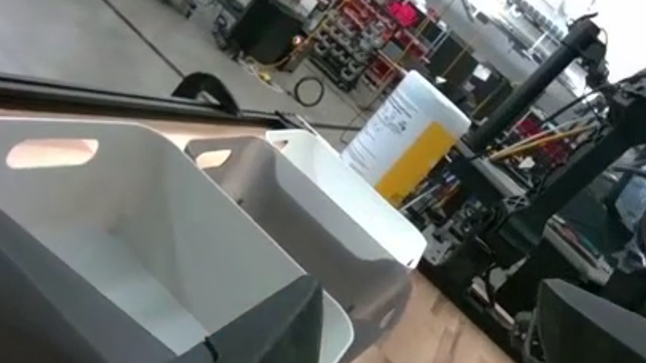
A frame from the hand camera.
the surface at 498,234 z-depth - 742 mm
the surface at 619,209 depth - 1146 mm
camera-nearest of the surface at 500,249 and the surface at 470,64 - the surface at 500,249
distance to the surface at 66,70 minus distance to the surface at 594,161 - 1790 mm
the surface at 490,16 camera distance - 4119 mm
